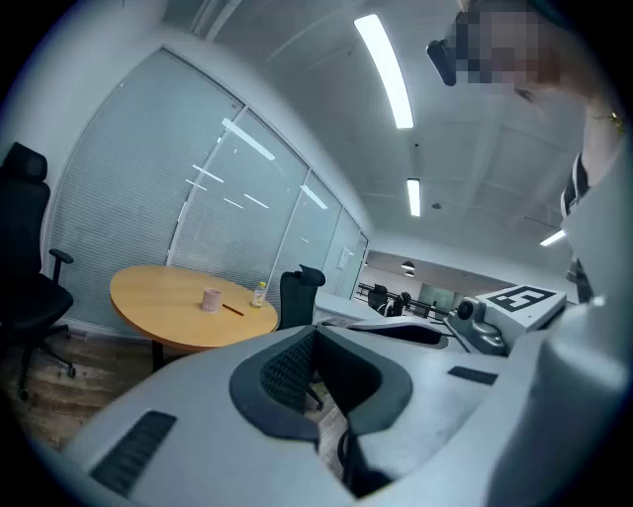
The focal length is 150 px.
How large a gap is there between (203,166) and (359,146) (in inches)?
106.03

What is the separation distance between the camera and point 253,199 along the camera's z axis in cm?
143.2

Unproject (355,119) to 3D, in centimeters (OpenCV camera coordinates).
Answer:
(67.7, -226.9, 193.9)

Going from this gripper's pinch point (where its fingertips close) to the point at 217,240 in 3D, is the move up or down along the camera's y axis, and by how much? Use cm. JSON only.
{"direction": "up", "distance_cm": 19.3}

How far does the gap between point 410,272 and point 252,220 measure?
260.62 inches

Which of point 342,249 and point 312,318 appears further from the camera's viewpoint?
point 342,249

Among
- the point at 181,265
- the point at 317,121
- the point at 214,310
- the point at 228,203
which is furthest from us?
the point at 317,121

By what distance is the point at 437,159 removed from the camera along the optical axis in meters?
2.025

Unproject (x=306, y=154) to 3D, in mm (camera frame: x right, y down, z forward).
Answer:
(-118, -1339, 1775)

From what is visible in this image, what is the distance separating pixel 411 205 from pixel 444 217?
155.7 cm

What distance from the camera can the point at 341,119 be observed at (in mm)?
2014

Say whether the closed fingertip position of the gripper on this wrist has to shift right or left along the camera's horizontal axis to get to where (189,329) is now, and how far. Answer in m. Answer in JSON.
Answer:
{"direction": "left", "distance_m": 0.498}

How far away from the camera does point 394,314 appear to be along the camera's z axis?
2.384m

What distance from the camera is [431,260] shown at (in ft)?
11.975

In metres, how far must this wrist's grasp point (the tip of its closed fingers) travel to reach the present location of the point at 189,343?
0.573

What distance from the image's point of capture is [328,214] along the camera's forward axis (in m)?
2.502

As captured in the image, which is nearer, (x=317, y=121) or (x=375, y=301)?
(x=317, y=121)

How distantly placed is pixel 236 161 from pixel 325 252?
196.4 centimetres

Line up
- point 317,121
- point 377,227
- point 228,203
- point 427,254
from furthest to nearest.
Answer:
1. point 377,227
2. point 427,254
3. point 317,121
4. point 228,203

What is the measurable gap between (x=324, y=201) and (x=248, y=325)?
2.122 m

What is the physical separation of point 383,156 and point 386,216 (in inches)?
78.82

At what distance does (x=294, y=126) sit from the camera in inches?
59.14

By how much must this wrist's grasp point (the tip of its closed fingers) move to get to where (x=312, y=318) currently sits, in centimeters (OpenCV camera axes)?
(-3.7, 58.5, 132.6)

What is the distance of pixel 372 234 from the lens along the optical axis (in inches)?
175.29

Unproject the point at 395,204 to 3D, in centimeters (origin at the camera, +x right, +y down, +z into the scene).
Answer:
(210.3, -133.0, 353.6)

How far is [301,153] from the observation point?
66.38 inches
